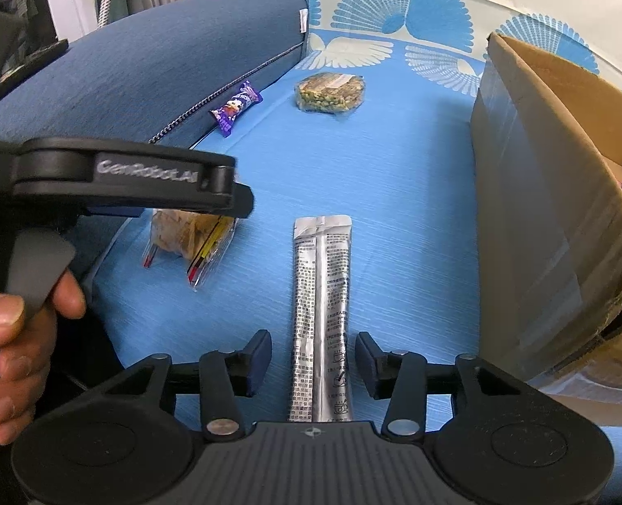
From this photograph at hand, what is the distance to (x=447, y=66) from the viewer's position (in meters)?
0.45

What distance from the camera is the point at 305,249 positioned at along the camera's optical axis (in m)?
0.20

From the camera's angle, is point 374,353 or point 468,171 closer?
point 374,353

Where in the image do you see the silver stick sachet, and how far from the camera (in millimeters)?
[322,303], 180 millimeters

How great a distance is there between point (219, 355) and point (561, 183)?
145 mm

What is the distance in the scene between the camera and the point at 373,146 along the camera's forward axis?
0.969ft

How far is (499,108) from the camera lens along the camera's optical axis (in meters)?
0.20

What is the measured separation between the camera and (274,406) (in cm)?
15.0

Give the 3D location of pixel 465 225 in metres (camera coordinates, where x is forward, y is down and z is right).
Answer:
(0.226, -0.023, 0.125)

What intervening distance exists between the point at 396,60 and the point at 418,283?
1.564 feet

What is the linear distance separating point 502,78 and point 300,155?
0.20 metres

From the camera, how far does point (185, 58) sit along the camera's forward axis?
10.32 inches

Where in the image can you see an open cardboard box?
[555,221]

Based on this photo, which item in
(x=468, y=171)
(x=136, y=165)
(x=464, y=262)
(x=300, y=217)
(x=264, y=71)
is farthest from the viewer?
(x=264, y=71)

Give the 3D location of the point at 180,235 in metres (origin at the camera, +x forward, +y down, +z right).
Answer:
(0.191, -0.012, -0.086)

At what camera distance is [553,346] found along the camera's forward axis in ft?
0.27

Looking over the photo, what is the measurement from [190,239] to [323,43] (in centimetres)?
54.1

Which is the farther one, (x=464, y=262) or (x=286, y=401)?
(x=464, y=262)

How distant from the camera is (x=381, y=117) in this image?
1.096 ft
